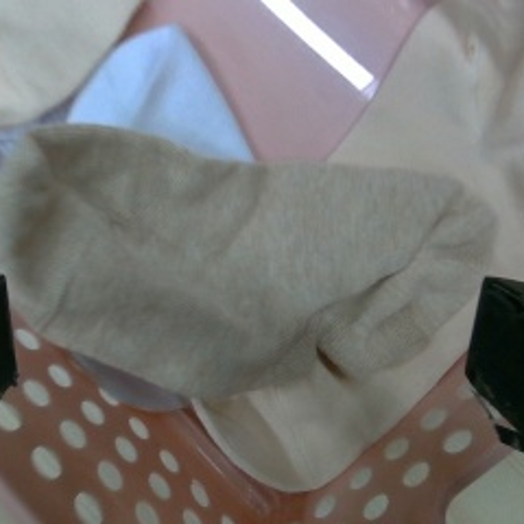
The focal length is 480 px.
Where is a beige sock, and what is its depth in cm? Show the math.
Pixel: (195, 267)
Endpoints: (211, 396), (244, 165)
Span in the image = √((244 - 211)² + (396 - 165)²) = 233 px
Actual span ≈ 7.7 cm
Distance from the camera = focal length × actual span / span in the image = 480 × 7.7 / 233 = 15.9 cm
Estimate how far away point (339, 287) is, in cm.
15.2
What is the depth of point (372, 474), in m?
0.151
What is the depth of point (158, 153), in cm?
14.9
